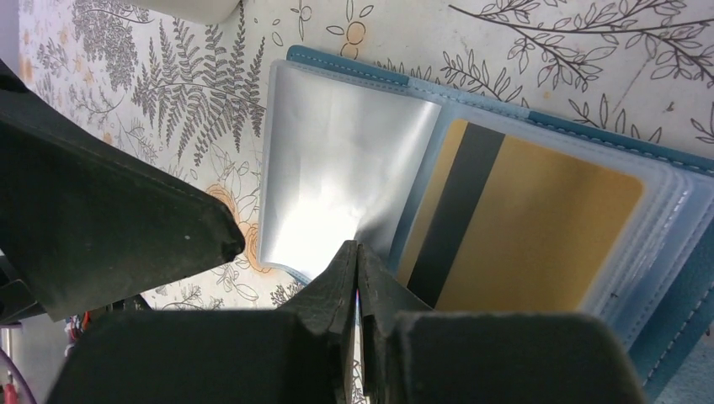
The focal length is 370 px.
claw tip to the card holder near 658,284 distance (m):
0.096
